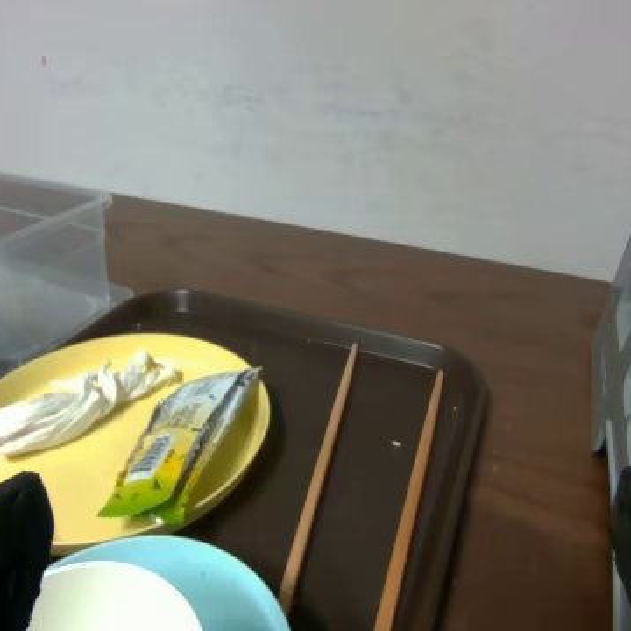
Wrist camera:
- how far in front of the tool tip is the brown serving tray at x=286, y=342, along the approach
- About 32.9 centimetres.
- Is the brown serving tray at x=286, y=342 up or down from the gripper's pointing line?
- Down.
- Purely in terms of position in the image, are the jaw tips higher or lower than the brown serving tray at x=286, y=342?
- Lower.
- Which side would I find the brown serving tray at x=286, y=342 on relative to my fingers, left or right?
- Left.
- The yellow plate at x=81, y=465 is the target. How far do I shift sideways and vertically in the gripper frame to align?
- Left by 13.9 centimetres; down by 14.6 centimetres.
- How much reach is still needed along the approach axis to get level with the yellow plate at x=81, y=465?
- About 19.0 centimetres.
